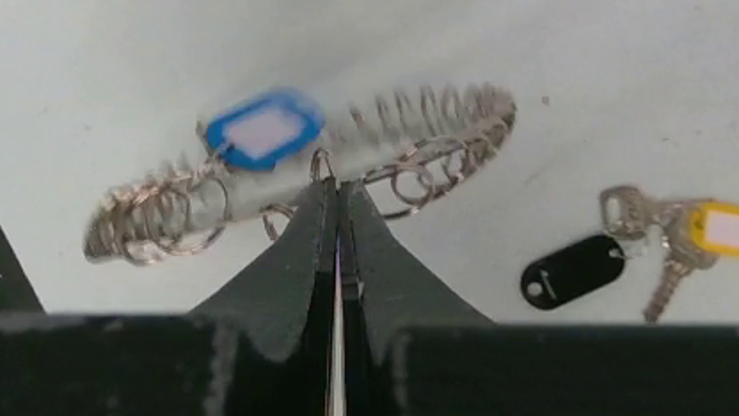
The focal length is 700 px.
Q: If this photo were flipped left to right, would the black key @ (x=590, y=264) appear to the left or right of the yellow-tagged key @ (x=732, y=230)?
A) left
B) right
A: B
Q: From the camera's view, would pushing the yellow-tagged key @ (x=732, y=230) on its right side make it slide toward the black key @ (x=590, y=264)?
A) yes
B) no
A: A
